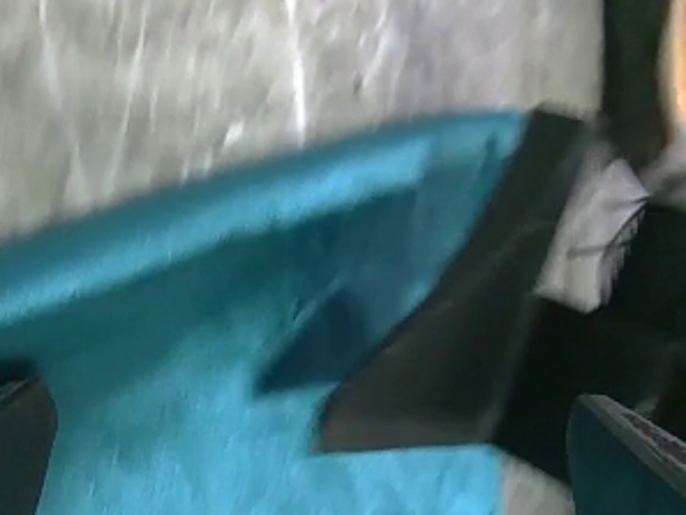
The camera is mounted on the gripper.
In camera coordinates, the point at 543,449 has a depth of 10 in.
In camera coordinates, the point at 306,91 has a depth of 10 in.
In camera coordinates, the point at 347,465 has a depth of 11 in.
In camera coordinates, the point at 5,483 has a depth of 5 in.
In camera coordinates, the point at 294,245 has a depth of 9 in.
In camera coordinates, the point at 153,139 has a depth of 7 in.
